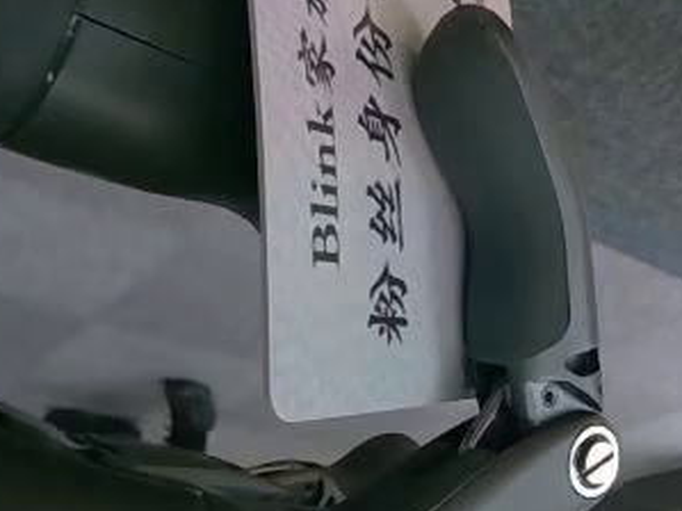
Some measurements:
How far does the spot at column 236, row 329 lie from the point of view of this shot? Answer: 243.7 centimeters
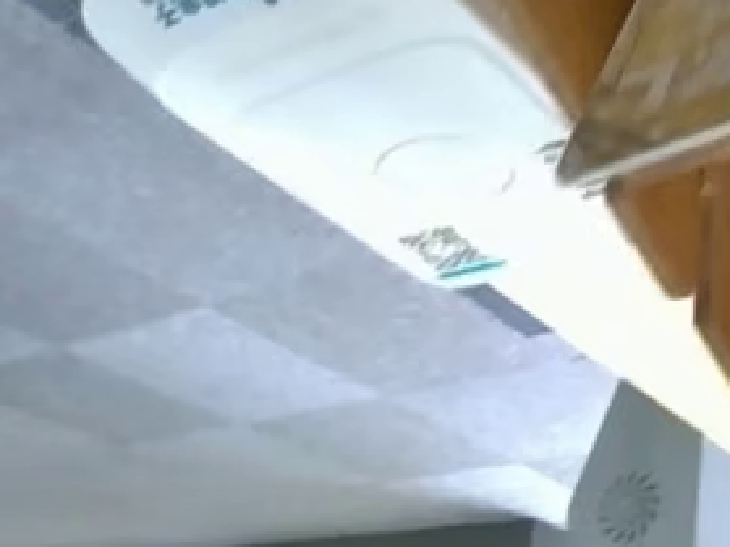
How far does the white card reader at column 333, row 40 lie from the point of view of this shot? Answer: 21.6 centimeters
